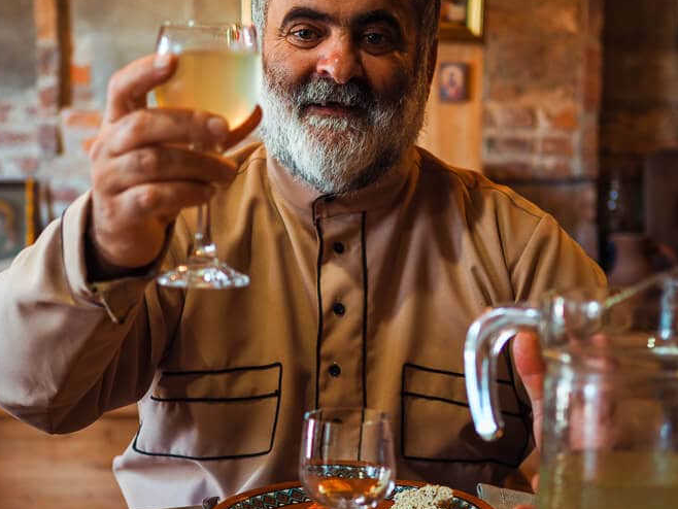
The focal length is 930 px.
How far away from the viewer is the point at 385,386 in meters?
1.39

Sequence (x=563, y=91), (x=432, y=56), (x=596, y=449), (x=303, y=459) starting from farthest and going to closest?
(x=563, y=91), (x=432, y=56), (x=303, y=459), (x=596, y=449)

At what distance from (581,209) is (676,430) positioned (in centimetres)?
323

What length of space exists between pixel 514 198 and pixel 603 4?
99.9 inches

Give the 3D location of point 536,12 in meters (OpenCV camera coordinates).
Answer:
(0.77, -0.94, 3.64)

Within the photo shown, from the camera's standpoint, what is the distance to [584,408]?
0.62 meters

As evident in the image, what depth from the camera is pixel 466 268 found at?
146 centimetres

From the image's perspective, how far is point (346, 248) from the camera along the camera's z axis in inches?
57.6

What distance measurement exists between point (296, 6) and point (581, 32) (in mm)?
2492

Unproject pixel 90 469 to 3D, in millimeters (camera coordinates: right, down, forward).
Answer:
(-707, 610, 2654)

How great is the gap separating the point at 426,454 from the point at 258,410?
0.25 meters

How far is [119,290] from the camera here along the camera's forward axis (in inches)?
39.0

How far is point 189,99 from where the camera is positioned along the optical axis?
0.88 m

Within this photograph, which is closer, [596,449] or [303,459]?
[596,449]

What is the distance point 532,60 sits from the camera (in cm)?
367

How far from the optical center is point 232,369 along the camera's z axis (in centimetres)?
136

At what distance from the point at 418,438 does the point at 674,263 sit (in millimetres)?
2210

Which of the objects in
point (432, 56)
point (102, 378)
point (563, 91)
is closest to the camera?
point (102, 378)

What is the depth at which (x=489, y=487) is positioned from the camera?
3.65 ft

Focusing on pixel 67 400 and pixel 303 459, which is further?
pixel 67 400

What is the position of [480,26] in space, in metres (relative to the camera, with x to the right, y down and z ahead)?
(0.54, -0.88, 3.58)

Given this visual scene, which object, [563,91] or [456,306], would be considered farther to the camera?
[563,91]

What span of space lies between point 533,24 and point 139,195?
304cm
